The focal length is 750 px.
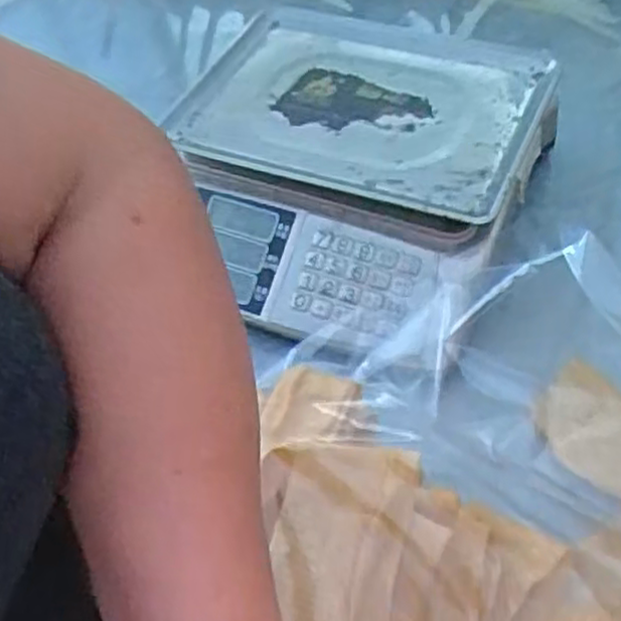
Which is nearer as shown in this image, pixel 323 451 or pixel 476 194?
pixel 323 451

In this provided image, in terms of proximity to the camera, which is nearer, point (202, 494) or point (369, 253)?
point (202, 494)

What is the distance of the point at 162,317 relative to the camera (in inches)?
10.84

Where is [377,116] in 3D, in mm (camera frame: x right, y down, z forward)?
(65, -189, 722)

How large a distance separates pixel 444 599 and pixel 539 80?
1.577 ft

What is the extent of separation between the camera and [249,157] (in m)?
0.70

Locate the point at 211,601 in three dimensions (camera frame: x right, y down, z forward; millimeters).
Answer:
(-32, 97, 258)

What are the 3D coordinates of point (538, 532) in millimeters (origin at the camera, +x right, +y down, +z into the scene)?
(158, 154, 518)

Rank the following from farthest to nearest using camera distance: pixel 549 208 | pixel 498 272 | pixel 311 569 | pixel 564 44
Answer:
1. pixel 564 44
2. pixel 549 208
3. pixel 498 272
4. pixel 311 569

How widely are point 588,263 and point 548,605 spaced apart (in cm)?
23.0

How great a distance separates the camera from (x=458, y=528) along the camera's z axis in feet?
1.58

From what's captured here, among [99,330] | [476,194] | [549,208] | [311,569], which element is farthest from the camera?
[549,208]

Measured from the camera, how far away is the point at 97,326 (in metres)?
0.27

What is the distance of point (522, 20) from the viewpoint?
928 mm

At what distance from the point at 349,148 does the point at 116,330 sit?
0.47 m

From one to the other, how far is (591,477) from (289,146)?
0.40m

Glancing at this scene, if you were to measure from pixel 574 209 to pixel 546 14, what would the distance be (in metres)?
0.32

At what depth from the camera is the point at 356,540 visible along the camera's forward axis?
1.531ft

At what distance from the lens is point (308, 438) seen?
1.614 ft

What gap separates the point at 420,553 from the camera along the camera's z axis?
1.522ft

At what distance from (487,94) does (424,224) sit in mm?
174

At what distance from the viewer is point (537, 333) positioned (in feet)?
2.08

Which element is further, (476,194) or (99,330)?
(476,194)
